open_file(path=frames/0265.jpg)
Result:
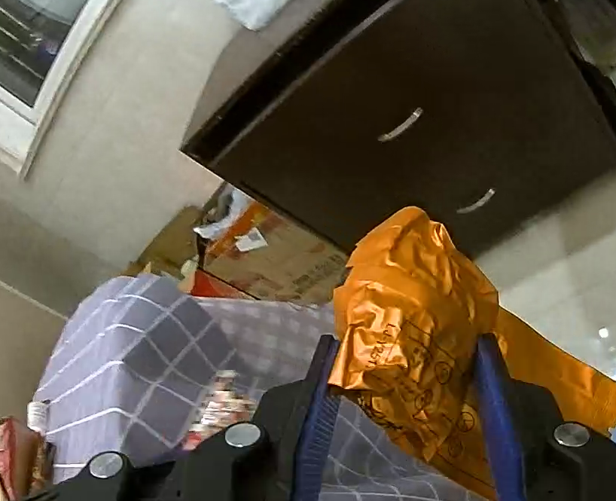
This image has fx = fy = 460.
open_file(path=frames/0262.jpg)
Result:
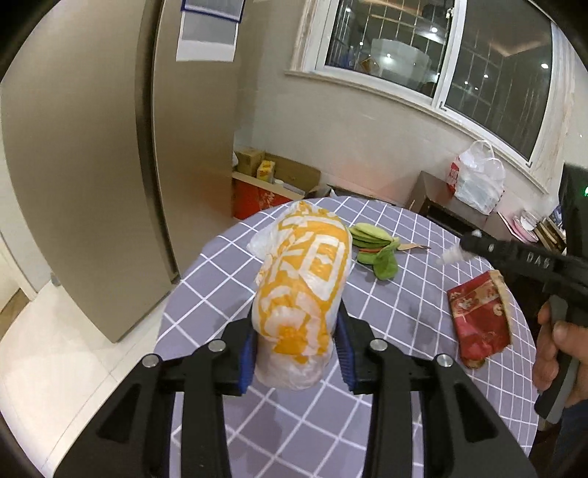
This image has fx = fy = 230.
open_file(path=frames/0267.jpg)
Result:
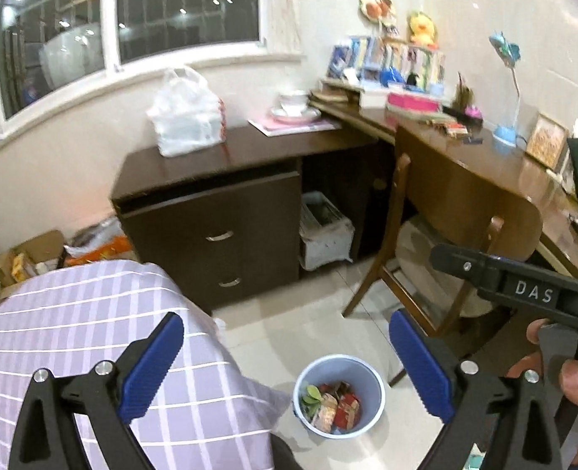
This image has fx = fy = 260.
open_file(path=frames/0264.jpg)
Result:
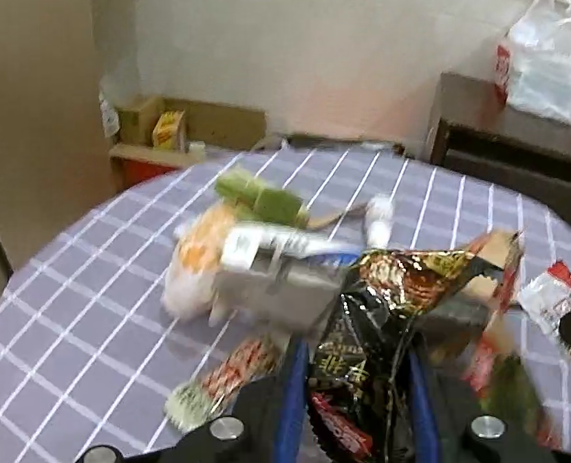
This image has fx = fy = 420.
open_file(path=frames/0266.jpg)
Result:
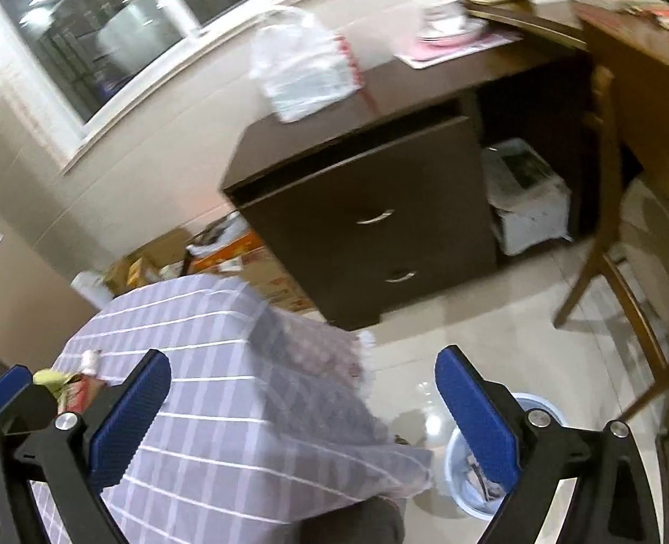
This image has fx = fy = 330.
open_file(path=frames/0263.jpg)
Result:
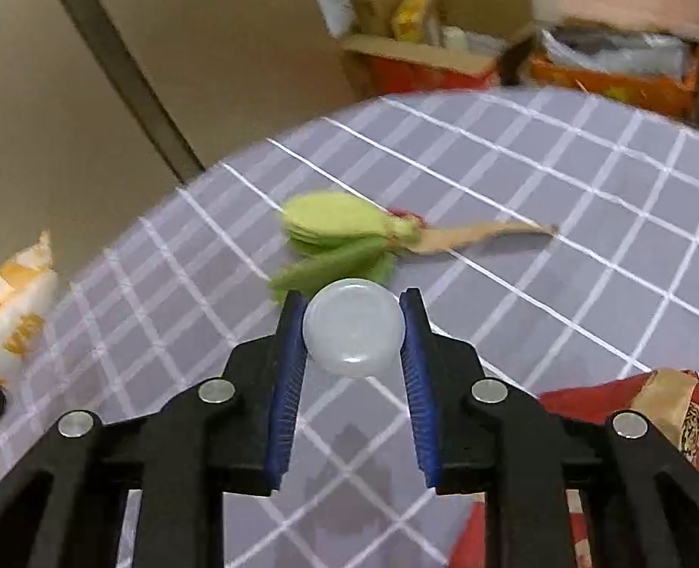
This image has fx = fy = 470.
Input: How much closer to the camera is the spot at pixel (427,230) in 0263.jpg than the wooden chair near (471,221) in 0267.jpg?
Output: 0.175 meters
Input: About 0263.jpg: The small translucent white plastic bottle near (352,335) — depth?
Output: 0.115 meters
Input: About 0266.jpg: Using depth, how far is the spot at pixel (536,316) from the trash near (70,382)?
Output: 1.071 meters
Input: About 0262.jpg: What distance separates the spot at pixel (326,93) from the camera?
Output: 0.991 meters
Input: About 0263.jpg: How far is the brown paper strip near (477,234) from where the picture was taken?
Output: 0.241 meters
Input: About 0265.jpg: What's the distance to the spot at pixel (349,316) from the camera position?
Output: 0.110 meters
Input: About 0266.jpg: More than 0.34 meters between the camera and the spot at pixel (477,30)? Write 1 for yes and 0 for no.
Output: 1
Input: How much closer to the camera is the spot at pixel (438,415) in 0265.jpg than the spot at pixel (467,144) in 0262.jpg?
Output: 0.697 meters
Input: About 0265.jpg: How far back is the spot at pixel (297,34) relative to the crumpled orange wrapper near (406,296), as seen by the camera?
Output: 0.500 meters
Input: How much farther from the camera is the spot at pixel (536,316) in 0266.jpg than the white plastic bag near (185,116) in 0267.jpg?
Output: 0.126 meters
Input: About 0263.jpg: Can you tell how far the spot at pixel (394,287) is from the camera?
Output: 0.245 meters
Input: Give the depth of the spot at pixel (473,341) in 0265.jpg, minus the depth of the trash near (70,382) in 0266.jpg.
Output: -0.148 meters
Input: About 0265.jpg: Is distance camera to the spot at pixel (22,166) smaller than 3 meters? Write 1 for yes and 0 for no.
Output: 1
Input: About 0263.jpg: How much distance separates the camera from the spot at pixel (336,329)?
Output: 0.116 meters
